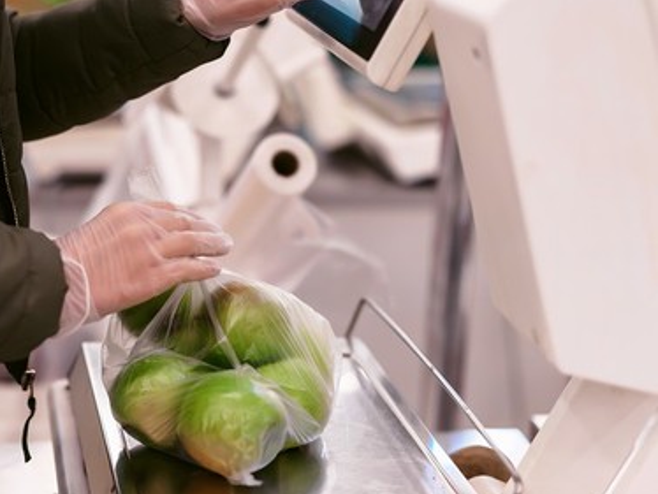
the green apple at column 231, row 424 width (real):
8 centimeters.
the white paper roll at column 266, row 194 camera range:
204 centimeters.
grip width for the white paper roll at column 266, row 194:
7 centimeters.
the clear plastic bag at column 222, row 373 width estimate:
17 centimeters.
